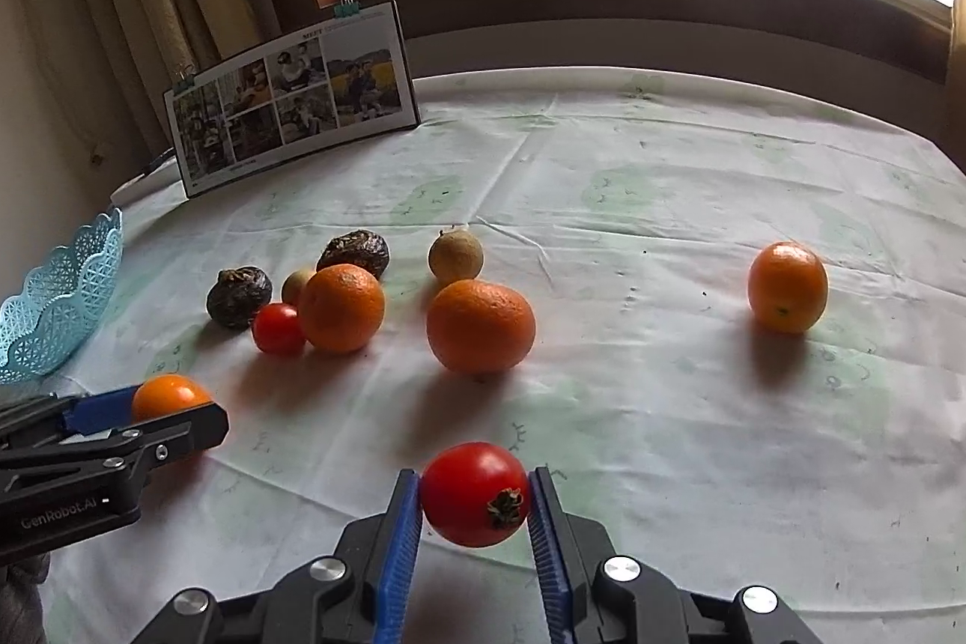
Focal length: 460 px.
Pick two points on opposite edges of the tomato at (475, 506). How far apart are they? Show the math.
Real size ≈ 2.7 cm
Endpoints: (475, 442), (475, 548)
Size in pixels = 548 - 442 = 106 px
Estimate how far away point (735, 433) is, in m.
0.140
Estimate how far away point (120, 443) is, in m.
0.123
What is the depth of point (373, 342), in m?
0.206
